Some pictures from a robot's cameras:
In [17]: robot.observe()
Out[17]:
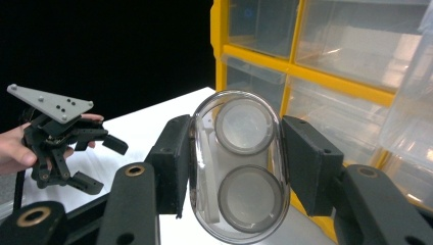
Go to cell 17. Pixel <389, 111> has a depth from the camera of 19.7 cm.
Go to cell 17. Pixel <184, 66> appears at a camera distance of 142.6 cm.
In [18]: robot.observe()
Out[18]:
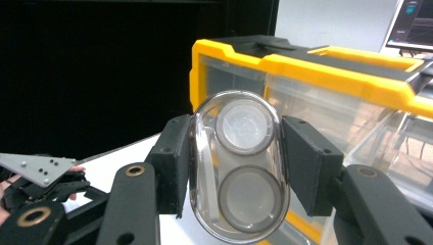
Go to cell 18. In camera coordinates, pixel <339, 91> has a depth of 19.4 cm.
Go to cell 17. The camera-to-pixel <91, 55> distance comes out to 108.2 cm.
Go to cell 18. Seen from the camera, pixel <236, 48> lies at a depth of 29.3 cm.
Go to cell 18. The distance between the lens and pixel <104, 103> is 121.5 cm.
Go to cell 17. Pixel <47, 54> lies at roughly 98.2 cm from the camera.
